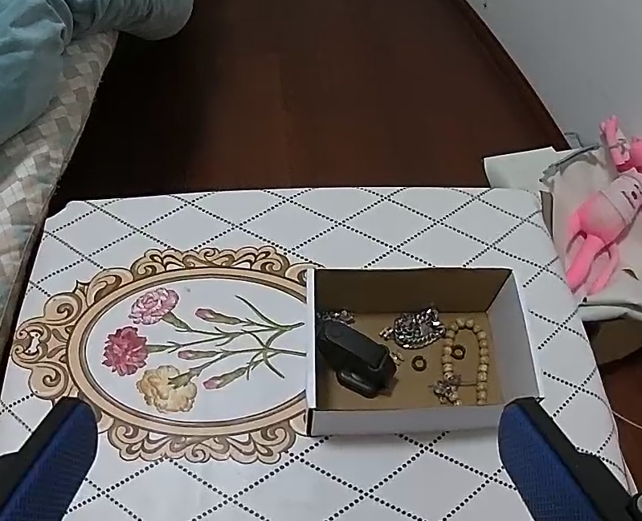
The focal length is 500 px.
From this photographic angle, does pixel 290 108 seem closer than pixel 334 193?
No

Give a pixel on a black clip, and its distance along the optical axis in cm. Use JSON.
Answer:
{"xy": [356, 358], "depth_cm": 37.8}

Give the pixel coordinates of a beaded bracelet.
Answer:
(484, 358)

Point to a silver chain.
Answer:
(415, 326)

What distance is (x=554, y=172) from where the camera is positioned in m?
0.901

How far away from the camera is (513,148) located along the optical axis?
4.184 feet

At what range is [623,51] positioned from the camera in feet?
2.852

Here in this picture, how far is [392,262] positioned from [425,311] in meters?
0.066

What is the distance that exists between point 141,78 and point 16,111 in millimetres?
972

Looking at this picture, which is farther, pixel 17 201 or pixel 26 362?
pixel 17 201

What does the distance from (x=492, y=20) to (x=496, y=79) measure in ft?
0.766

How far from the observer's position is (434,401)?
1.329ft

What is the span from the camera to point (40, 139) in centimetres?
57.1

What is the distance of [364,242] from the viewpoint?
1.646 ft

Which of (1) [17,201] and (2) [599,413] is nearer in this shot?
(2) [599,413]

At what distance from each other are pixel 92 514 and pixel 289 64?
138.2cm

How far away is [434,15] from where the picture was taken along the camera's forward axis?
67.25 inches

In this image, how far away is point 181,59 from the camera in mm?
1454

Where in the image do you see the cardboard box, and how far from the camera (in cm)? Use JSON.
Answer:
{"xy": [415, 419], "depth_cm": 35.2}

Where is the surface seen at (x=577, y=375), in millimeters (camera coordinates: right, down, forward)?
(247, 110, 420)

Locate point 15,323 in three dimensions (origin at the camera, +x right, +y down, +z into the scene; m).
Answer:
(-0.338, 0.070, 0.470)
